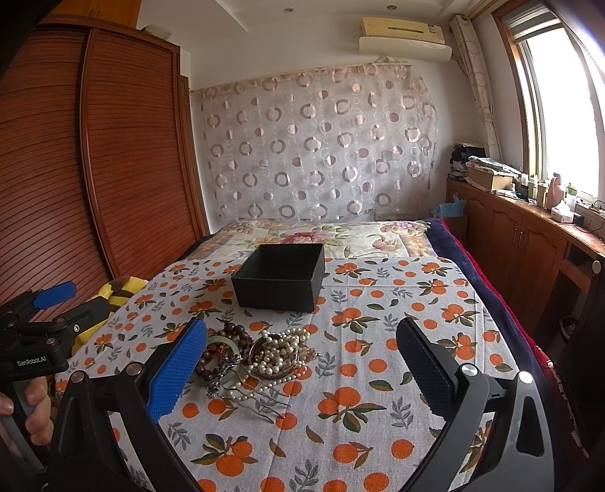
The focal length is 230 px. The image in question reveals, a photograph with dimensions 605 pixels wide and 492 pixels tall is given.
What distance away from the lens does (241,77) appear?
5.769ft

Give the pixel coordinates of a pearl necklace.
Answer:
(282, 350)

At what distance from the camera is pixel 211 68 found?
1718 mm

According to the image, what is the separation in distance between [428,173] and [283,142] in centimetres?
140.4

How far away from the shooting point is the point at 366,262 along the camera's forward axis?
46.0 cm

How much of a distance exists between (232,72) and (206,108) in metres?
0.461

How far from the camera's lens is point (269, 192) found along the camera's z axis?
223.2 centimetres

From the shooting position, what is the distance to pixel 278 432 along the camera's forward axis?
0.580 feet

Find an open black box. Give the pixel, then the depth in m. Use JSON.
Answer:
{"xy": [282, 280], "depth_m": 0.326}

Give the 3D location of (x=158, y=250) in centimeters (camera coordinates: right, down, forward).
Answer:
(-75.8, -2.7, 107.0)

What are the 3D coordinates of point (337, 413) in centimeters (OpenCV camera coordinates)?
(3.6, 15.7, 19.1)

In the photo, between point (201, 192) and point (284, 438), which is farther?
point (201, 192)

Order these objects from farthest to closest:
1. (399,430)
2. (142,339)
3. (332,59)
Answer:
(332,59)
(142,339)
(399,430)

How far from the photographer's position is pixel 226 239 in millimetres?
1355

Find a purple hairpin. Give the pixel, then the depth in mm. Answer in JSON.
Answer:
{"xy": [217, 380], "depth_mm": 231}

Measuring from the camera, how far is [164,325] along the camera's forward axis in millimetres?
335

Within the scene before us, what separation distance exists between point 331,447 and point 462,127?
2527 millimetres

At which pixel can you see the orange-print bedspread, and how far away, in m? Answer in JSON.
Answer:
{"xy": [378, 341], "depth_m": 0.273}

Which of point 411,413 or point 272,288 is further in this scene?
point 272,288

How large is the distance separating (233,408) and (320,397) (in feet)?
0.307

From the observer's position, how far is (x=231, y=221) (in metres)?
2.417
